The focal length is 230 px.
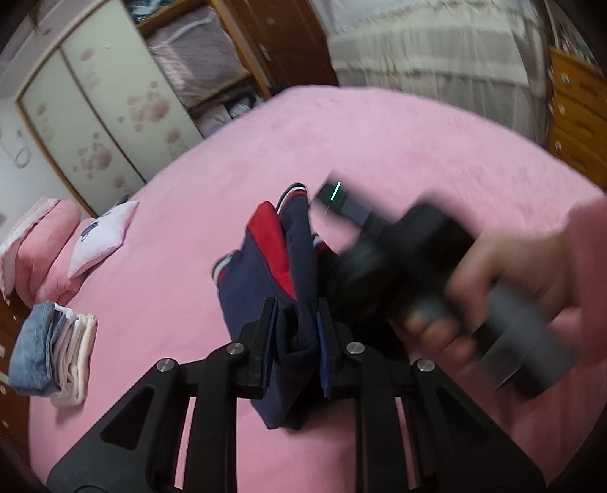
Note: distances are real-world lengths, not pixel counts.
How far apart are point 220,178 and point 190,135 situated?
6.743 feet

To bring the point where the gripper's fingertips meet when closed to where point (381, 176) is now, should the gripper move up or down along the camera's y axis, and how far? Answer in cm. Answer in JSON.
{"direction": "up", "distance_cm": 17.8}

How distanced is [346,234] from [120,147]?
2.683 metres

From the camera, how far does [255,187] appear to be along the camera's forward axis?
2.053 ft

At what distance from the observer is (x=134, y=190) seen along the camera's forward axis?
213.0 cm

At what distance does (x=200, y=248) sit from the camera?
535 millimetres

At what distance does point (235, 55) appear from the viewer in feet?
6.968

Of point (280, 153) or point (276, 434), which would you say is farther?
point (280, 153)

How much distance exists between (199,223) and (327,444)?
604 mm

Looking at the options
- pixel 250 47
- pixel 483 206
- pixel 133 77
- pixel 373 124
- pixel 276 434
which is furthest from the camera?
pixel 250 47

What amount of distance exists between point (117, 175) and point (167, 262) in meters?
2.301

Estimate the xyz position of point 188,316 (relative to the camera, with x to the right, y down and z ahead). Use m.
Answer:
(-0.210, 0.136, 0.402)

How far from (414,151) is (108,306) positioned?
39.03 inches

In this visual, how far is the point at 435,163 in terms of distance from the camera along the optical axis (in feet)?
1.358

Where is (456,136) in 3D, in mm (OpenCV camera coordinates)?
(410, -281, 452)

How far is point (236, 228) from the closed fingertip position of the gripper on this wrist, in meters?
0.428

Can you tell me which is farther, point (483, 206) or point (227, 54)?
point (227, 54)

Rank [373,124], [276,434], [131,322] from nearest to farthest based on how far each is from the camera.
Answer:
[276,434]
[131,322]
[373,124]

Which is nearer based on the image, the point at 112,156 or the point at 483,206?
the point at 483,206

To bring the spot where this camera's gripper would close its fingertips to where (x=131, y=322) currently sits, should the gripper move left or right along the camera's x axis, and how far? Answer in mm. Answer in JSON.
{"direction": "left", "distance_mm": 424}

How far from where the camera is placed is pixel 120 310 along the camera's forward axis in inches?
20.21

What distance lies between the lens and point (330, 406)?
219 mm

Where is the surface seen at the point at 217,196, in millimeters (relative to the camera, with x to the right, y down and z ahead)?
(-252, -155, 692)

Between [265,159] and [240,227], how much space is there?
31.8 centimetres

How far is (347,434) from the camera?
187mm

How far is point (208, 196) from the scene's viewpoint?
0.720 meters

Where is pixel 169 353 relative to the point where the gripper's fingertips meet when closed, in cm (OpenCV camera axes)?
(-24.1, 16.9, 22.7)
